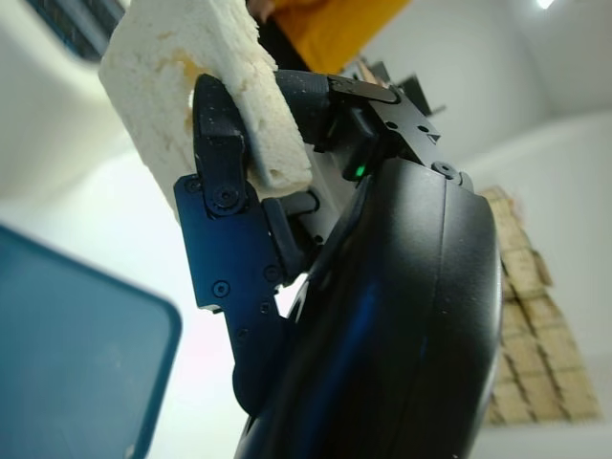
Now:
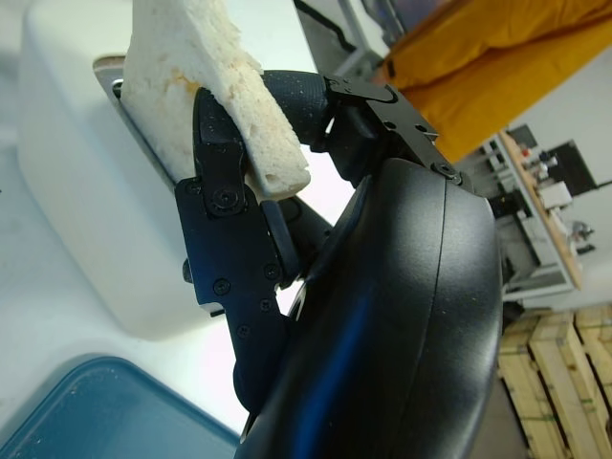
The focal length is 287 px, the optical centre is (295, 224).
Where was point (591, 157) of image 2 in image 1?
[428, 89]
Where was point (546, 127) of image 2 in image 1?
[396, 63]
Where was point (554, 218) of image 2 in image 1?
hidden
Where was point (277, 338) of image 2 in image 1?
on the gripper
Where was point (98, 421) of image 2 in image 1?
out of view
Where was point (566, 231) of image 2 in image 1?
hidden
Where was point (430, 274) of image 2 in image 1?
on the gripper
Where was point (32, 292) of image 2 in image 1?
out of view
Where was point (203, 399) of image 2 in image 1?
[84, 255]
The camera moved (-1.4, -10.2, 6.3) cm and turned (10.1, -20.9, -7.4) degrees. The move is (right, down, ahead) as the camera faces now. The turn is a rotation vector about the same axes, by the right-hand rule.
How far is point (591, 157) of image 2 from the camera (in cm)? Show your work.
In image 1: (428, 89)
Lens distortion: too large to triangulate
Depth by eye ≈ 276.3 cm
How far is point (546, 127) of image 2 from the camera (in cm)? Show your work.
In image 1: (396, 63)
Lens distortion: small
With the camera's turn undone = (396, 63) rotated by (-10.1, 20.9, 7.4) degrees = (544, 119)
Shift in y = 119 − 127 = -8 px, too small to triangulate
Depth by eye ≈ 306.4 cm
